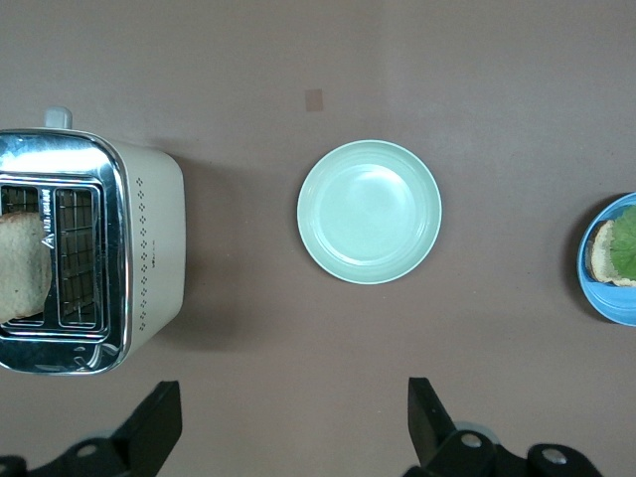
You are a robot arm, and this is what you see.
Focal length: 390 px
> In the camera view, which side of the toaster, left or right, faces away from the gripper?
left
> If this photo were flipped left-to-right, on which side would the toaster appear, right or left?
right
